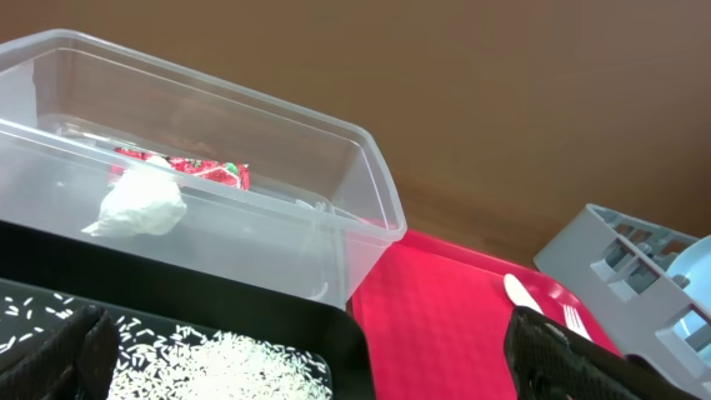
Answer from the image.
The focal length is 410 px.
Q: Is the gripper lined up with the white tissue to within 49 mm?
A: No
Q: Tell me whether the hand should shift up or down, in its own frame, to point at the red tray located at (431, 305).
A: Down
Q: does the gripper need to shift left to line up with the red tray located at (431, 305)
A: No
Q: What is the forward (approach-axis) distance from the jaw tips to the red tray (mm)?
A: 228 mm
